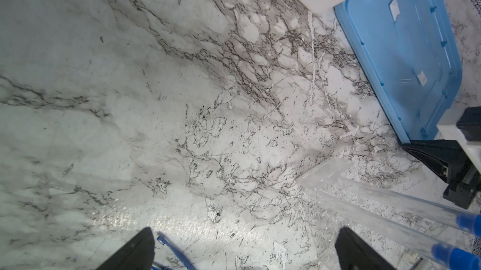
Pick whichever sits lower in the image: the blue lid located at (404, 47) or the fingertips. The fingertips are lower in the image.
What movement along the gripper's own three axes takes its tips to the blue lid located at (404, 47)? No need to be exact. Using the gripper's own axes, the move from the fingertips to the blue lid located at (404, 47) is 296mm to the right, 66mm up and 302mm forward.
